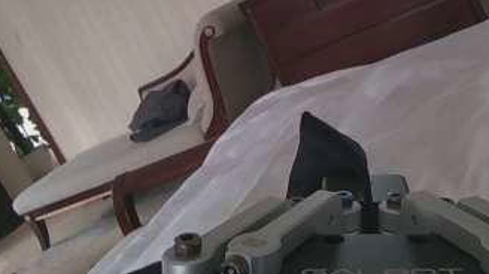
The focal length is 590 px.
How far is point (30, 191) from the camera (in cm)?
357.7
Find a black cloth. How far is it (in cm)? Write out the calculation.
Position in the image: (163, 112)
Opposite edges: (129, 127), (190, 94)
Apparent size = sqrt((190 - 129)^2 + (127 - 94)^2) = 69 px
True size: about 40.8 cm
Distance = focal length * true size / apparent size = 590 * 40.8 / 69 = 348.9 cm
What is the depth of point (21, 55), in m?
4.15
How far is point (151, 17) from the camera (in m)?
3.81
